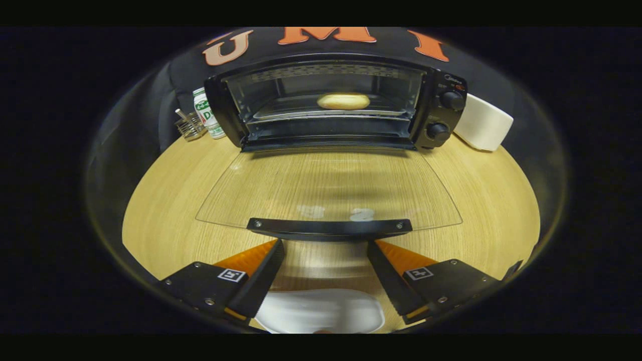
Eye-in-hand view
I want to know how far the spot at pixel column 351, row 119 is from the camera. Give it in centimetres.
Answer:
It's 21.3 cm away.
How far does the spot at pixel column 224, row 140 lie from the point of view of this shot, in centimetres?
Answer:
Estimated at 31.8 cm.
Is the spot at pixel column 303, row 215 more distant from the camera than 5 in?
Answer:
yes
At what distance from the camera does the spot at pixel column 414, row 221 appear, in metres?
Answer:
Looks like 0.168 m.
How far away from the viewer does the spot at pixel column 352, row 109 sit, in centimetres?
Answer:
Looks like 20.2 cm.
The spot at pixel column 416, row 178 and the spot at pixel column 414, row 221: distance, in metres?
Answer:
Roughly 0.075 m in a straight line.
